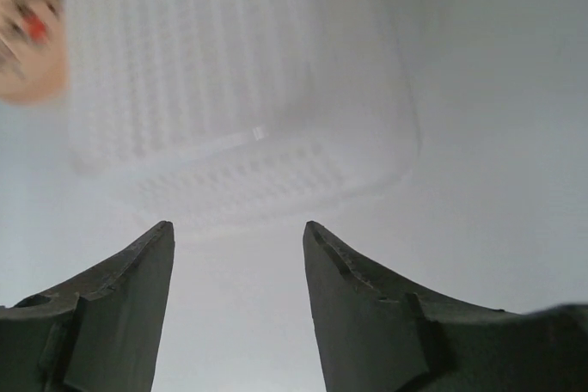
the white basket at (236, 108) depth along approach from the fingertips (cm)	8.7
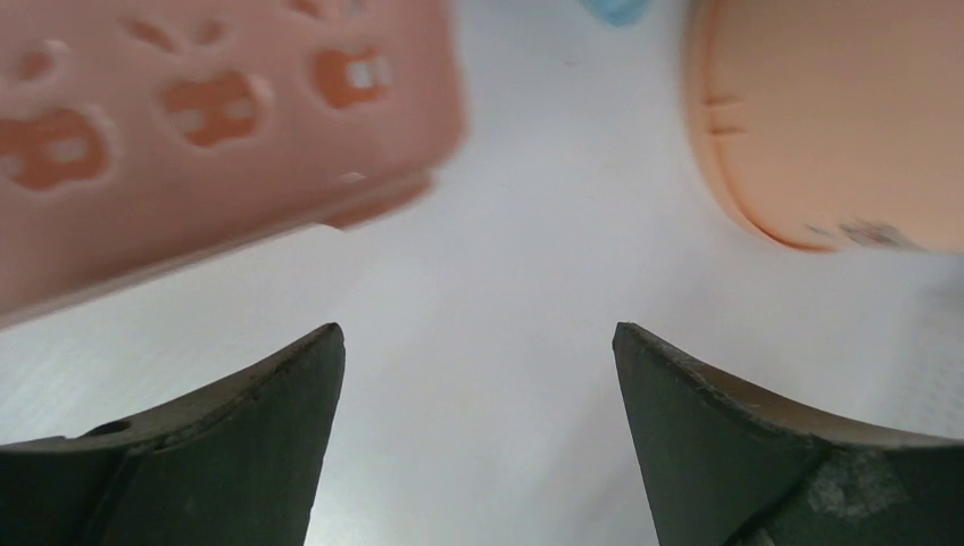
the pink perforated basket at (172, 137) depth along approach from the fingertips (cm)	9.6
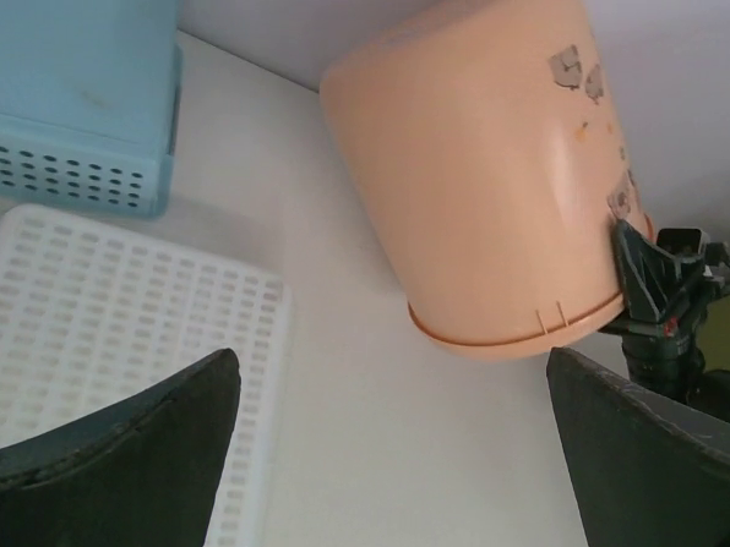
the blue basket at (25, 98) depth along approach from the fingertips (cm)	26.9
